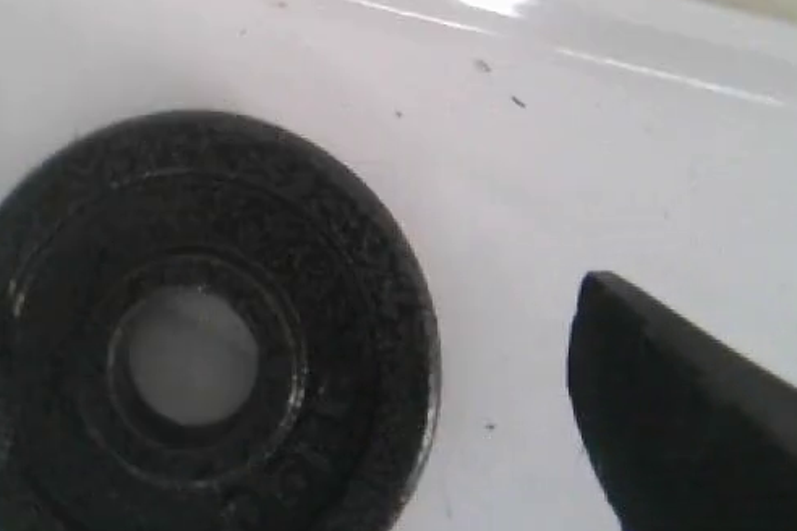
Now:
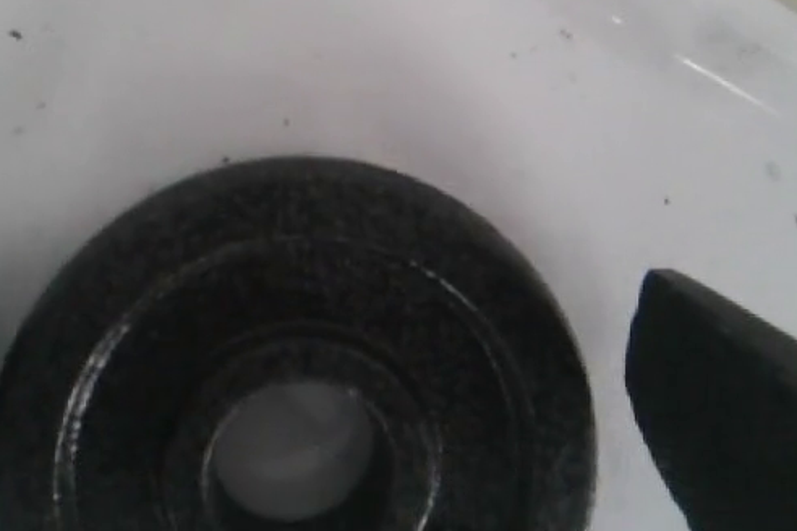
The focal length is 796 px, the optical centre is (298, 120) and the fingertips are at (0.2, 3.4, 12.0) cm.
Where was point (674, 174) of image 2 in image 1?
[403, 93]
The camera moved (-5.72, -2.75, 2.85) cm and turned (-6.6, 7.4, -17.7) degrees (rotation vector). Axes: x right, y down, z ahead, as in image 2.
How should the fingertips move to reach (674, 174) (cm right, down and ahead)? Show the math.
Same point in image 1: (403, 93)
Lens distortion: small
With the camera's turn undone = (403, 93) rotated by (6.6, -7.4, 17.7) degrees = (319, 20)
Shift in x = 319 - 674 = -355 px
Pixels from centre = 319 - 298 = 21 px
Depth = (focal length * move right - pixels from centre * move ahead) / shift = (796 * (-5.72) - 21 * 2.85) / (-355) = (-4553.12 - 59.85) / (-355) = -4612.97 / (-355) = 13.0 cm
Right of the camera = (x - centre x) * depth / focal length = (674 - 298) * 13.0 / 796 = 6.1 cm
Down from the camera = (y - centre y) * depth / focal length = (174 - 120) * 13.0 / 796 = 0.9 cm
Offset = (right, down, depth) - fingertips = (6.1, 0.9, 13.0) - (0.2, 3.4, 12.0) = (5.9, -2.5, 1.0) cm
Between the fingers? no
